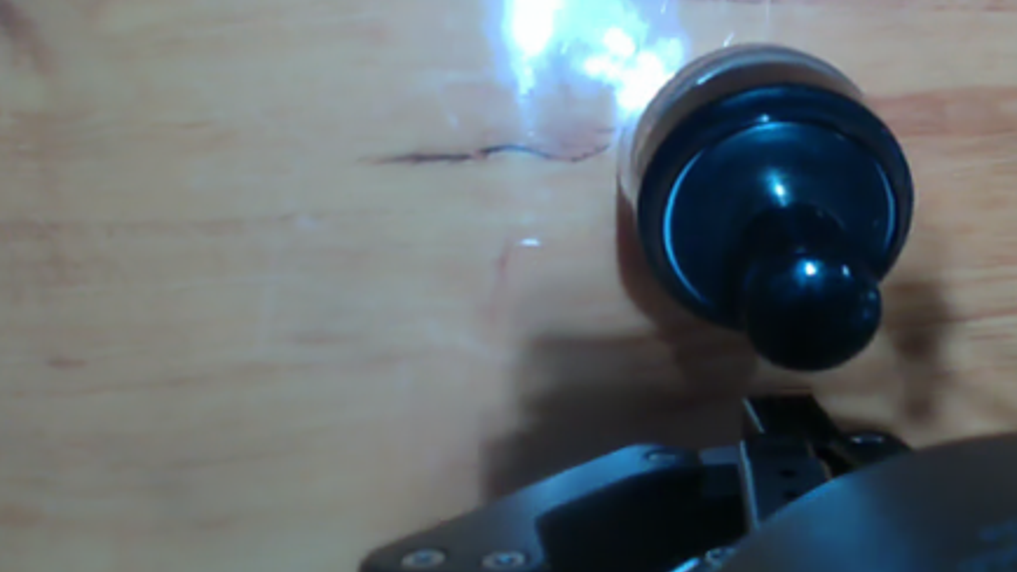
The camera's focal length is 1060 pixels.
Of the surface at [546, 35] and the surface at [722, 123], the surface at [722, 123] is higher.
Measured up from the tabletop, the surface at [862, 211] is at 12.2 cm.
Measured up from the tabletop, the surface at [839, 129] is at 12.2 cm.
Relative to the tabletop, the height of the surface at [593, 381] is 0.0 cm.
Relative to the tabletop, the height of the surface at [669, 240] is 11.6 cm.
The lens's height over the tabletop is 35.8 cm.
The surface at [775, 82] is 11.8 cm above the tabletop.
